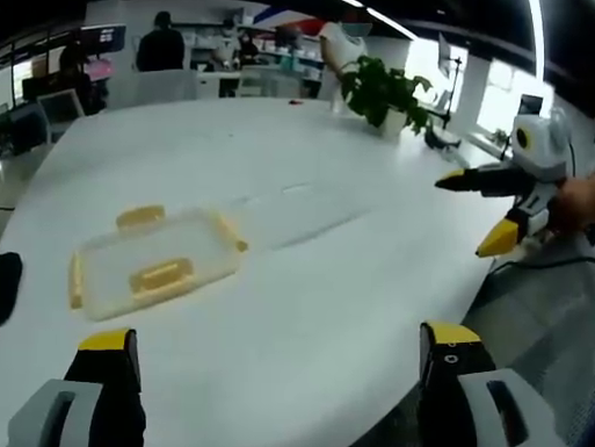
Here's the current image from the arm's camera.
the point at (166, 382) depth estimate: 136 millimetres
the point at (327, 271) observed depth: 263 millimetres
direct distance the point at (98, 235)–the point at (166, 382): 205 millimetres
